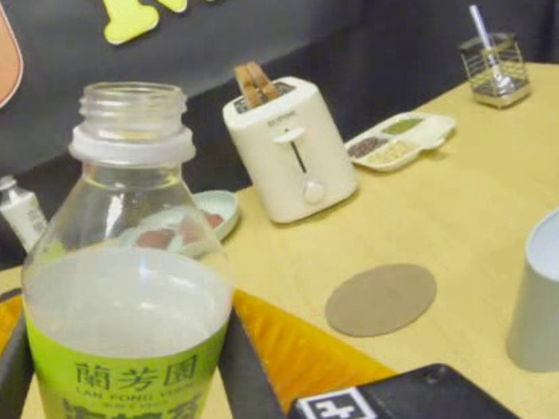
Point to a round brown coaster, then give the depth in cm. (380, 300), 35.3 cm
Estimate how far from the lens pixel (242, 347) is. (Unit: cm) 11.9 cm
Locate the little white bottle with one point. (22, 210)
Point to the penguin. penguin not found
depth check: pixel (299, 107) vs pixel (454, 47), which is farther pixel (454, 47)
